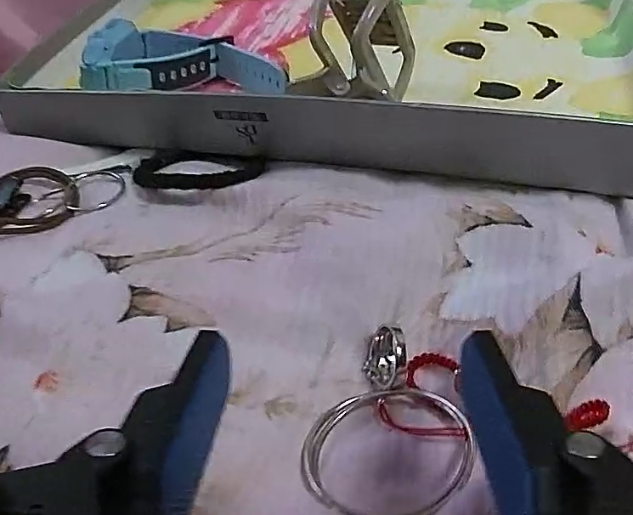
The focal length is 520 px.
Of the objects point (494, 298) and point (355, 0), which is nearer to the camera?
point (494, 298)

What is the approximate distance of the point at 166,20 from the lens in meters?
0.34

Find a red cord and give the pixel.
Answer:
[423, 362]

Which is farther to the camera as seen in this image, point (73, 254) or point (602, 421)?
point (73, 254)

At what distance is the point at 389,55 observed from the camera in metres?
0.27

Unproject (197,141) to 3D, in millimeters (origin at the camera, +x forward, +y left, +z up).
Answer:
(223, 53, 50)

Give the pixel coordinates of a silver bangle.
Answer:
[310,457]

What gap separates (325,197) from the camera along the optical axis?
19.2cm

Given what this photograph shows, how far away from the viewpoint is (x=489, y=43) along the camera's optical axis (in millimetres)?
269

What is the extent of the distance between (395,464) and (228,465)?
4.4 cm

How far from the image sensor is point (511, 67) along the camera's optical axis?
25.0 cm

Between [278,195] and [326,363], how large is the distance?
0.235 feet

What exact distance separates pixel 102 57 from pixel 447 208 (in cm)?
18.2

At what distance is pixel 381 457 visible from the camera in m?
0.13

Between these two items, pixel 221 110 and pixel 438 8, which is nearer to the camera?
pixel 221 110

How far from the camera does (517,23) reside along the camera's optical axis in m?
0.29

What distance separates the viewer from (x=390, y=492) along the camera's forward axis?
12.6 centimetres

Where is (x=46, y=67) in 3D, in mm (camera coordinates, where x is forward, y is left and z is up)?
(282, 172, 115)

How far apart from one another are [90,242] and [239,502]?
0.11 meters
